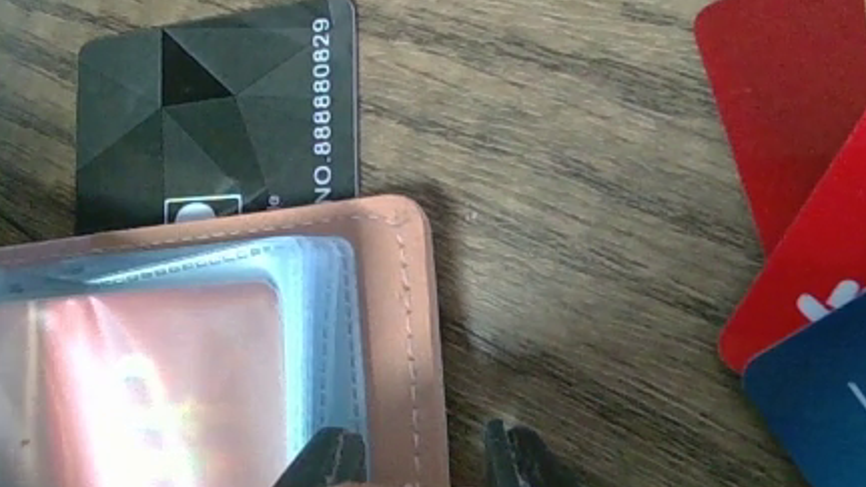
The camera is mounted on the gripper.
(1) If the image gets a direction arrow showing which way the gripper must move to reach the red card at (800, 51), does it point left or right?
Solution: right
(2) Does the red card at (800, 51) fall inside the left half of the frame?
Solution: no
